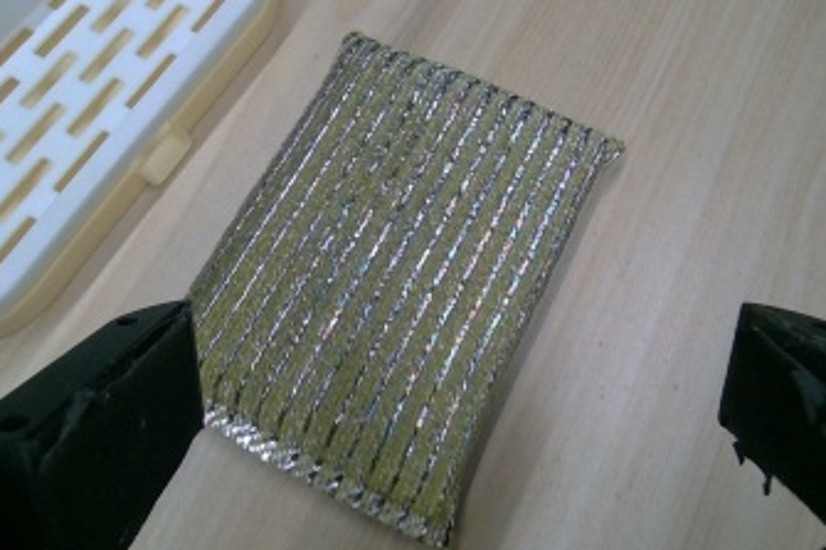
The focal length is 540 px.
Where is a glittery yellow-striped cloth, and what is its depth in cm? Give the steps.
Location: (366, 292)
Endpoints: (293, 475), (469, 78)
Apparent size = sqrt((469 - 293)**2 + (475 - 78)**2) = 434 px
Real size ~ 13.3 cm
Depth = focal length * real size / apparent size = 540 * 13.3 / 434 = 16.5 cm
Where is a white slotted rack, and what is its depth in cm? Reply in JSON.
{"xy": [53, 90], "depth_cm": 16.2}
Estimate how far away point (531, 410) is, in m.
0.152
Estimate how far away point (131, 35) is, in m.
0.169
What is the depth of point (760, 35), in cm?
18.7
